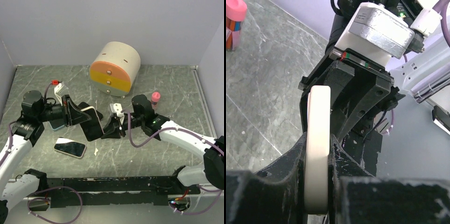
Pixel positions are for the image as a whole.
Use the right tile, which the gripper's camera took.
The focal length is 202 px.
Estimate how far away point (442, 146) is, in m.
0.78
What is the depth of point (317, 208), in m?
0.09
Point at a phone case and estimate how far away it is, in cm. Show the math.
Location: (318, 107)
Opposite edges: (306, 149), (329, 150)
Apparent span = sqrt((329 - 306)**2 + (150 - 149)**2) = 23 px
True span ~ 1.2 cm
Distance from the camera = focal length * true span / apparent span = 202 * 1.2 / 23 = 10.5 cm
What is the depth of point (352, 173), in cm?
7.8
